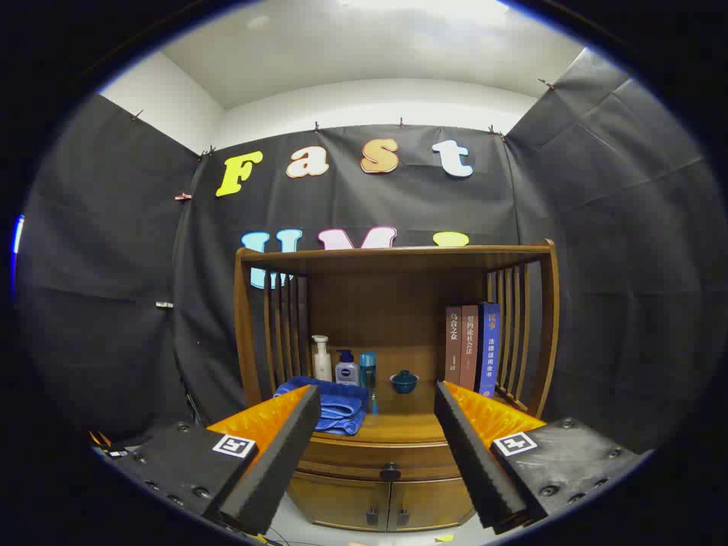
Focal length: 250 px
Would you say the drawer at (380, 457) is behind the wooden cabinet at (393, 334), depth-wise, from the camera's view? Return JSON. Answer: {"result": false}
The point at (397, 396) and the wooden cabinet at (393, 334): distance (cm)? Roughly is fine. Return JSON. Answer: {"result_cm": 22}
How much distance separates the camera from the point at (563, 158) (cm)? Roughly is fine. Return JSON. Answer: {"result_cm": 81}
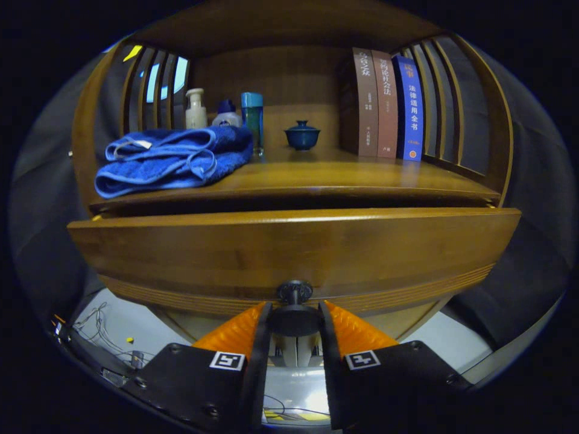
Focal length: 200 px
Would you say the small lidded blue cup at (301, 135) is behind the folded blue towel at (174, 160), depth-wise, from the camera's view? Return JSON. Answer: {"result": true}
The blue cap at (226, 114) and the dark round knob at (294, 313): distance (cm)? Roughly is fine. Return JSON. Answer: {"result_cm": 39}
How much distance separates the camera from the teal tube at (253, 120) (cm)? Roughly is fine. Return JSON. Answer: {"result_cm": 31}
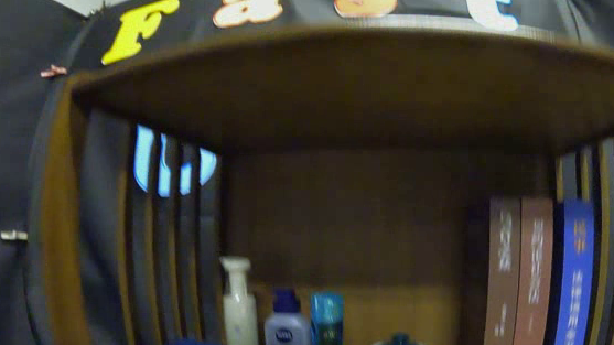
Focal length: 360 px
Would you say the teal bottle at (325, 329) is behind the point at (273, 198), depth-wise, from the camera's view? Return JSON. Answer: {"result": false}
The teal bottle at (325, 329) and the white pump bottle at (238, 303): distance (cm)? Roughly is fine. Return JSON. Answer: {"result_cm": 12}
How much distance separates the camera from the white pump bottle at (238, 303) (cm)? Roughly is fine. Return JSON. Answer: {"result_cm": 43}
